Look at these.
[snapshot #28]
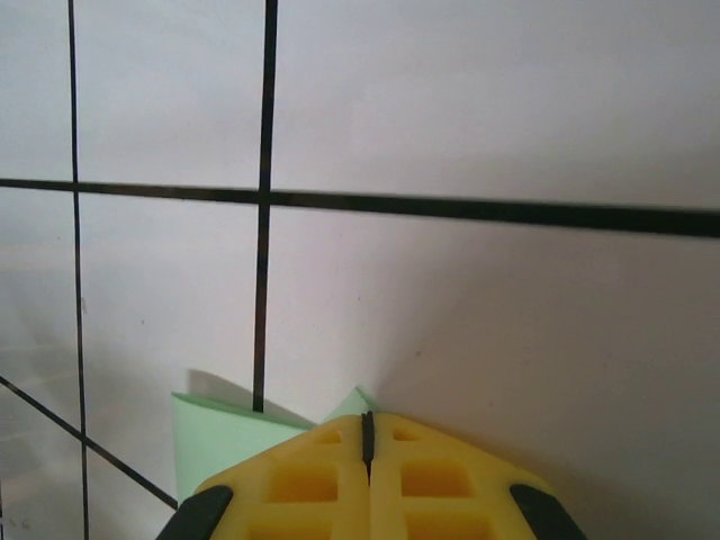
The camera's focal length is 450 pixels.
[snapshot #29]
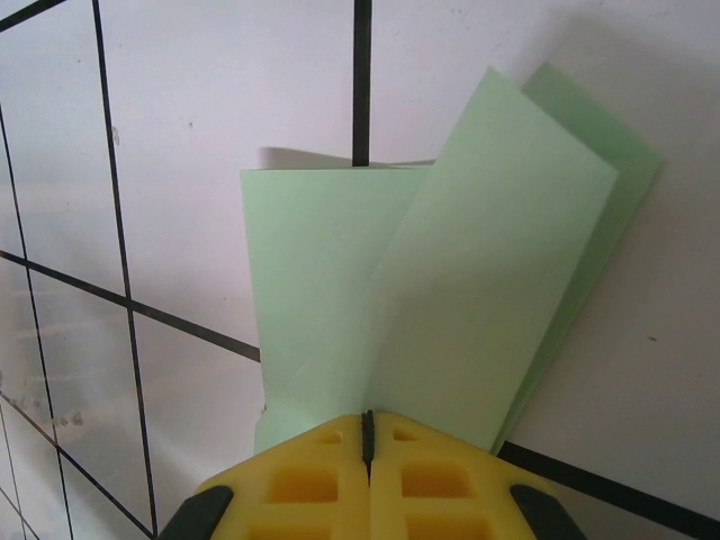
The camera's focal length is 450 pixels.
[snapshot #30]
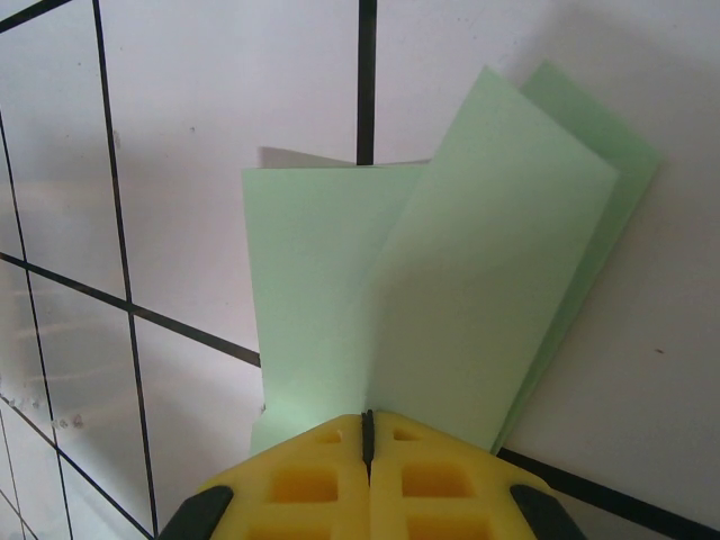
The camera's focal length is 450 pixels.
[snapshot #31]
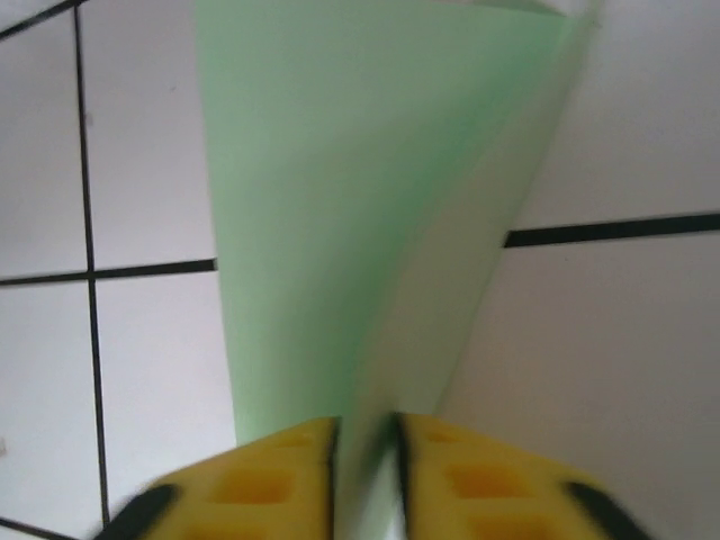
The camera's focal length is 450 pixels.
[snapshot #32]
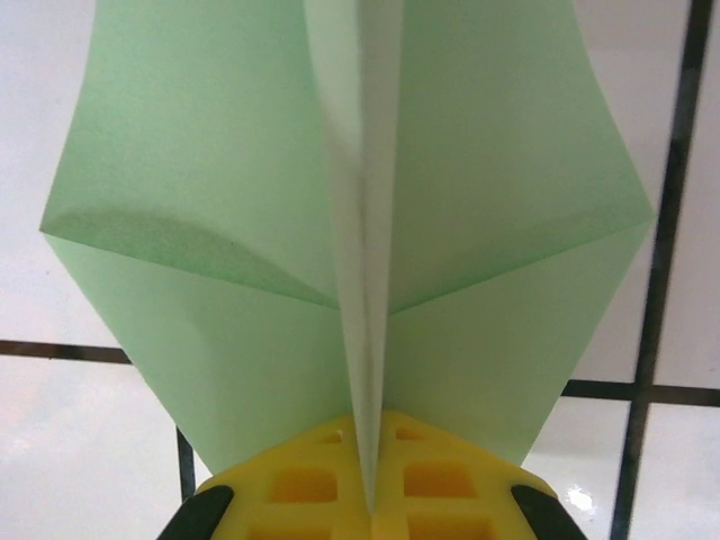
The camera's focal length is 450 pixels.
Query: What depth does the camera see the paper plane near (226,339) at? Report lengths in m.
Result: 0.090 m.
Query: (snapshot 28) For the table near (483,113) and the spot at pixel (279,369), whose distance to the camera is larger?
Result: That's the spot at pixel (279,369).
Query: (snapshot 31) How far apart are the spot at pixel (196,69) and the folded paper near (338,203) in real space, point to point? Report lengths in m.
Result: Around 0.067 m.
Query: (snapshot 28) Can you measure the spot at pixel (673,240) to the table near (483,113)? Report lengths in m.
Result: Roughly 0.036 m.
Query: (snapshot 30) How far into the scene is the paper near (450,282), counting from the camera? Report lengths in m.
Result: Roughly 0.077 m from the viewpoint.
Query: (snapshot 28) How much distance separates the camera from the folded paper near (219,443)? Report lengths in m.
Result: Approximately 0.126 m.
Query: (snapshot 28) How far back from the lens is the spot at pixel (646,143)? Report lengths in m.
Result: The camera is 0.064 m from the spot at pixel (646,143).
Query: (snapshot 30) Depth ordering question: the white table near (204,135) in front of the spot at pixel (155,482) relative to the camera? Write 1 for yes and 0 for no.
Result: 1
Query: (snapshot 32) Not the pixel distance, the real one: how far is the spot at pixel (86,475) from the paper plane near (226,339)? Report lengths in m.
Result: Roughly 0.061 m.
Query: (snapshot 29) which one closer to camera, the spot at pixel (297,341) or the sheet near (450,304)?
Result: The sheet near (450,304) sits closer.
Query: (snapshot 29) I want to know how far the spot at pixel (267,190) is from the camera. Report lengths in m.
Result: Looks like 0.100 m.
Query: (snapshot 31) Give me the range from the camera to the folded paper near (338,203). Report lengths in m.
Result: Looks like 0.117 m.
